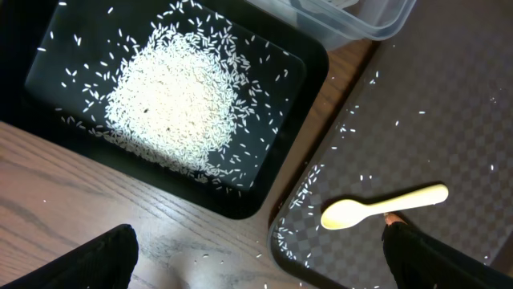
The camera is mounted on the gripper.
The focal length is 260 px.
how far do I still have to push forward to be even with the black tray seen at <27, 16>
18.4 centimetres
Would you say the black tray seen at <27, 16> is left or right of the gripper?
left
How far do the fingertips need to slide left or right to match up with the yellow spoon seen at <345, 213>?
right by 10.0 centimetres
What depth would a depth sensor at the camera report for the yellow spoon seen at <345, 213>?
29.9 centimetres
